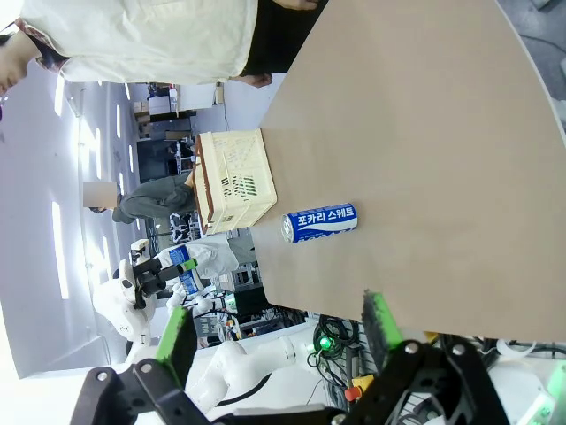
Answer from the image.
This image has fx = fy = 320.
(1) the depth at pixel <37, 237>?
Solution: 2.32 m
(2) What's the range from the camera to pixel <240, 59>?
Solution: 0.80 m
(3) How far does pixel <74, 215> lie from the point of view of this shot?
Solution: 3.56 m
